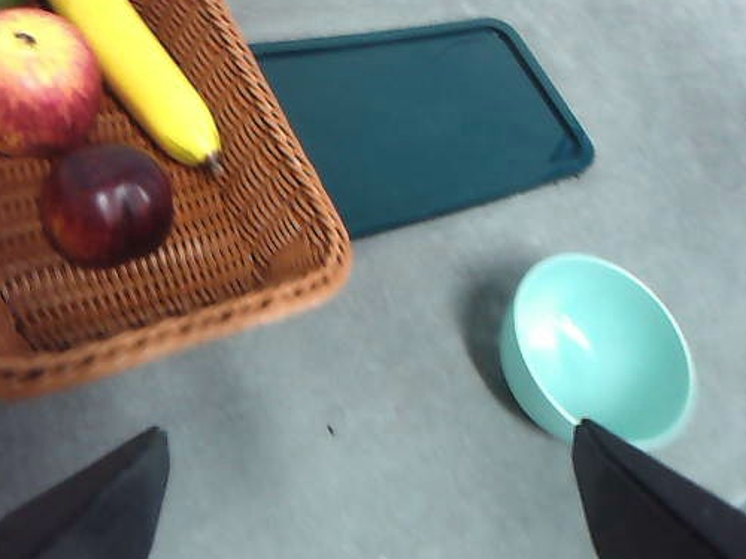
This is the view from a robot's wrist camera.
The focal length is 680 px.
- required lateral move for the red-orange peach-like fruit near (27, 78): left
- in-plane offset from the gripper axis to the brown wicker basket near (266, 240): left: 6.3 cm, then down: 4.5 cm
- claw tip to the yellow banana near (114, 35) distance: 34.2 cm
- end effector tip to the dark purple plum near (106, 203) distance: 24.2 cm
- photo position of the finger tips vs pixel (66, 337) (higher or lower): lower
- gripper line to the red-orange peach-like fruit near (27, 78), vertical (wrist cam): up: 4.7 cm
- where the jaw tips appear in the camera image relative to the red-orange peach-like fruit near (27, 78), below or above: below
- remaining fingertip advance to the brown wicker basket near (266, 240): 26.9 cm
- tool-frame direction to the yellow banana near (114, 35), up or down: up
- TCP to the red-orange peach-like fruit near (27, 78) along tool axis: 23.6 cm
